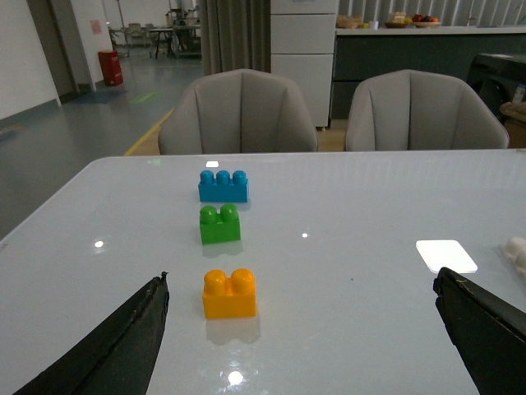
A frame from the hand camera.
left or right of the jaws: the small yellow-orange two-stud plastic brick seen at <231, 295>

left

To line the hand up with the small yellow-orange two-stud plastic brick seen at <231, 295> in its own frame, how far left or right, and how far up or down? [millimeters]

45mm left and 214mm down

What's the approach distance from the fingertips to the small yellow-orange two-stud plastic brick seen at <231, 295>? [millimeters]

about 199mm

